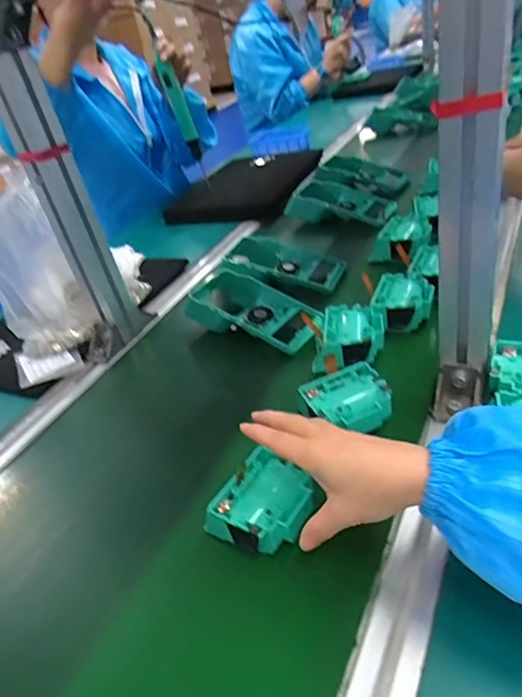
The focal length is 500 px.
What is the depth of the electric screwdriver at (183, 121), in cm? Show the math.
Edge pixels: (155, 58), (209, 186)
True size across the view ~ 29.8 cm
Size in pixels = sqrt((209 - 155)**2 + (186 - 58)**2) = 139 px
Depth = focal length * true size / size in pixels = 500 * 29.8 / 139 = 107.2 cm
